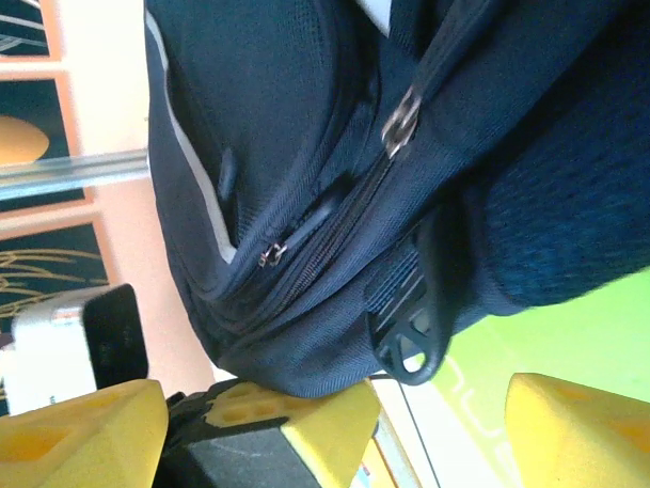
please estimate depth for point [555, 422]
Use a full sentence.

From the lens, point [555, 422] is about 7.4 centimetres away.

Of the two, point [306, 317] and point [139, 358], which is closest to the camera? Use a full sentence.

Checking point [306, 317] against point [139, 358], the one with less depth is point [306, 317].

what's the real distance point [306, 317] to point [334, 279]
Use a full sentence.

The actual distance between point [306, 317] and point [334, 279] is close to 2.1 centimetres.

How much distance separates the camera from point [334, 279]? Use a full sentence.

The image puts point [334, 279] at a depth of 12.4 centimetres.

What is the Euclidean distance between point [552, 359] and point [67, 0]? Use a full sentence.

Going straight from point [552, 359] to point [67, 0] covers 52.7 centimetres.

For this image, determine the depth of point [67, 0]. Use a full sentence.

The estimated depth of point [67, 0] from the camera is 42.5 centimetres.

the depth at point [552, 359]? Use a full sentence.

Point [552, 359] is at a depth of 15.3 centimetres.

